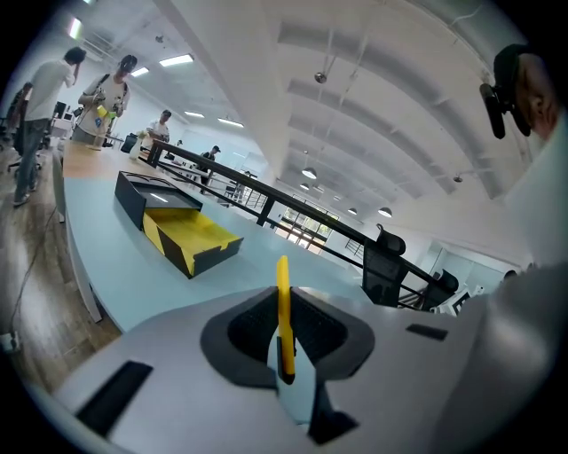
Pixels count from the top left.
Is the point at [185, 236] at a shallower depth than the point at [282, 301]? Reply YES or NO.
NO

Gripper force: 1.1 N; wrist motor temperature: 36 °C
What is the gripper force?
1.1 N

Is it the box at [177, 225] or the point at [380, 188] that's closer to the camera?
the box at [177, 225]

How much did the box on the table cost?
I can't tell its price from the photo.

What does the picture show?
A gripper holds a thin yellow object over a pale blue table with a black and yellow box on it, in a bright office where several people are standing.

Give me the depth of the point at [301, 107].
296.7 cm

